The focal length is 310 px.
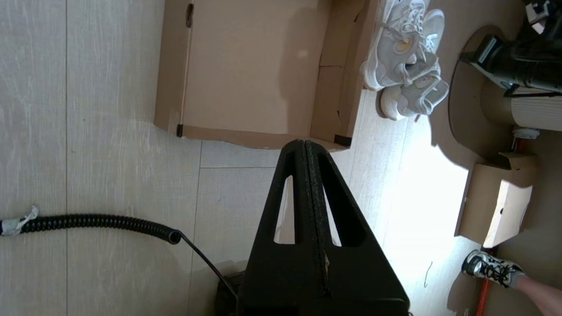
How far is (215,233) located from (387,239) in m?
0.544

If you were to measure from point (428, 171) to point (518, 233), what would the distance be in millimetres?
565

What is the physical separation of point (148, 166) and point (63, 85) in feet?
0.521

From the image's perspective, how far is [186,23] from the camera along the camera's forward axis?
38.1 centimetres

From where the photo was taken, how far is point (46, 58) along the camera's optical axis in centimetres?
38.9

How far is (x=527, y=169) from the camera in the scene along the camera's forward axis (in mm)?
1029

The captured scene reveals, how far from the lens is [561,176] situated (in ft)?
3.479

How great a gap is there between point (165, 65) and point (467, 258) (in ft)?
4.240

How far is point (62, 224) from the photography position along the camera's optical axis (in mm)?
432

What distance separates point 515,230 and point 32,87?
1392mm

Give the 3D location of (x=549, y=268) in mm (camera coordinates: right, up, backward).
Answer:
(944, -388, -1099)

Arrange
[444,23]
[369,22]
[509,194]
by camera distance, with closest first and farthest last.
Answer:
[369,22], [444,23], [509,194]

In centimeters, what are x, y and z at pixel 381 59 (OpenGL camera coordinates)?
(21.0, 20.6, -66.4)

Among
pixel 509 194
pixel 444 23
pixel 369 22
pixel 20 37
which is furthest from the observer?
pixel 509 194

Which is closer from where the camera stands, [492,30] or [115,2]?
[115,2]

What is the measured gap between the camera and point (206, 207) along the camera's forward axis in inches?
22.58

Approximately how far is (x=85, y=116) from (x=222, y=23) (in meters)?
0.247

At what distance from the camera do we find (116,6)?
416mm

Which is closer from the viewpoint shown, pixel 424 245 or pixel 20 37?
pixel 20 37

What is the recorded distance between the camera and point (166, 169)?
0.514m

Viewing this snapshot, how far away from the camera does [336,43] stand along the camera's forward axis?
0.590 metres

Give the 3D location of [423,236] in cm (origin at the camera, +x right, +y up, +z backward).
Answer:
(45.8, -25.3, -100.5)

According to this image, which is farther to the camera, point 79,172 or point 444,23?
point 444,23
